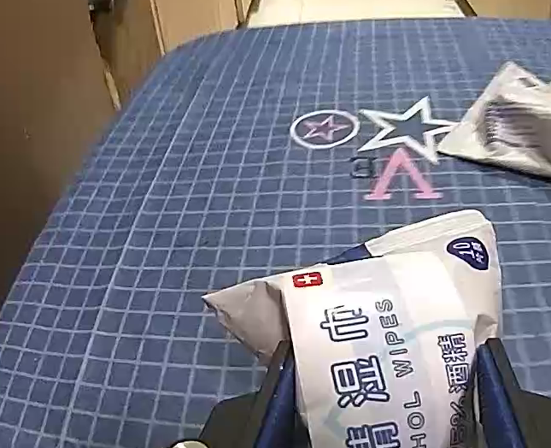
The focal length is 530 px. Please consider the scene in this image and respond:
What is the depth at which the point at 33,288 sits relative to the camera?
252 millimetres

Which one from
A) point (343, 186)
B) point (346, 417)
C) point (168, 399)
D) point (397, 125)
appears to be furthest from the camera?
point (397, 125)

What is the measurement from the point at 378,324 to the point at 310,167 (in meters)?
0.178

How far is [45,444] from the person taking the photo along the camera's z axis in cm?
18.5

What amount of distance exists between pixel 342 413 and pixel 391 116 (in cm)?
24.0

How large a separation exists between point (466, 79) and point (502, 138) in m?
0.094

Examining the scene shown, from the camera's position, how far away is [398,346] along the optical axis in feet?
0.365

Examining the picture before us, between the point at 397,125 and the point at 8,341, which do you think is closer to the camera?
the point at 8,341

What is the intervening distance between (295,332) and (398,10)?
1998 mm

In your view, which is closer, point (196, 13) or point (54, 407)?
point (54, 407)

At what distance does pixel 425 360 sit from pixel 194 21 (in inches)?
50.02

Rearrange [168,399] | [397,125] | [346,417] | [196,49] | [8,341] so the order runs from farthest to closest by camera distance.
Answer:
[196,49] > [397,125] > [8,341] > [168,399] > [346,417]

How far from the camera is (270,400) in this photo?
9.7cm

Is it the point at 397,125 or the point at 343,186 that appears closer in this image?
the point at 343,186

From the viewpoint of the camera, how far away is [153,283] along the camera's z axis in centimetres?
24.0

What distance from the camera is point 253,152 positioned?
0.305 meters

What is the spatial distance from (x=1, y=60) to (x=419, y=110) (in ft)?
1.267

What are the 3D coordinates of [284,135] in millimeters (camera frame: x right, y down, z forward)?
(5, -53, 314)

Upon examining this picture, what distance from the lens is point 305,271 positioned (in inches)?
5.22

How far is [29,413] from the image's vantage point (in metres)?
0.197

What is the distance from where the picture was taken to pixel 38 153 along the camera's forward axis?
0.511 meters

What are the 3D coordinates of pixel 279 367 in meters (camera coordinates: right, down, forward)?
(0.000, 0.030, 0.108)

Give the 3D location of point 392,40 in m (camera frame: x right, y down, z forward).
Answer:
(0.092, -0.150, 0.402)
